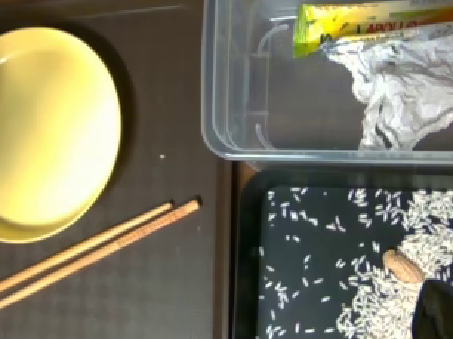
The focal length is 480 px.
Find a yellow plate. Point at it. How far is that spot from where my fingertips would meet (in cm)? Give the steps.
Where the fingertips would meet: pixel (169, 321), depth ≈ 9.5 cm
Yellow plate: pixel (28, 129), depth ≈ 42.5 cm
Ahead = object depth − fingertip depth = 42.5 − 9.5 = 33.0 cm
Right of the fingertips ≈ -12.5 cm
Down from the fingertips ≈ -4.8 cm
Straight-line distance = √(ahead² + right² + down²) = √(33.0² + (-12.5)² + (-4.8)²) = 35.6 cm
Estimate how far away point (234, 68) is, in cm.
30.7
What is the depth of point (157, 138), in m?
0.388
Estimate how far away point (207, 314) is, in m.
0.353
